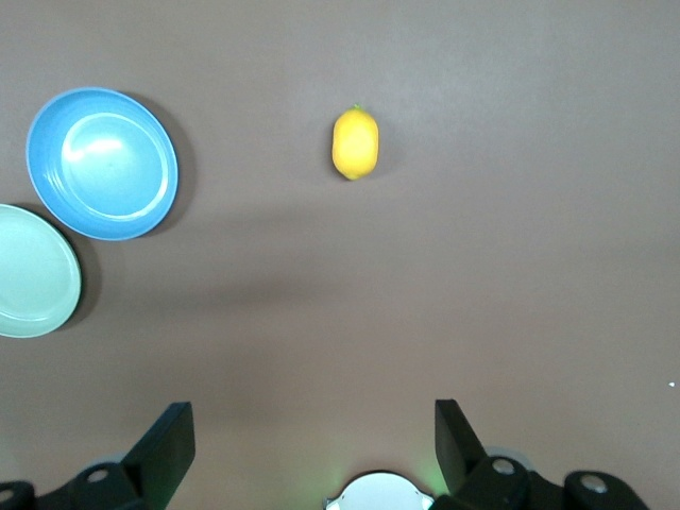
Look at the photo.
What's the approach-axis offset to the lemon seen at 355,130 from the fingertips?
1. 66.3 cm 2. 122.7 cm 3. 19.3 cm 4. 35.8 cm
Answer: 4.
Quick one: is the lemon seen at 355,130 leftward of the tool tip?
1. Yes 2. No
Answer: 2.
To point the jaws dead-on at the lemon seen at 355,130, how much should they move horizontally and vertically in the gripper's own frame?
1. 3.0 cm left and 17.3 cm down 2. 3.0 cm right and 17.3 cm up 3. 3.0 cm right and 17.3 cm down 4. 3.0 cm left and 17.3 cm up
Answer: 2.
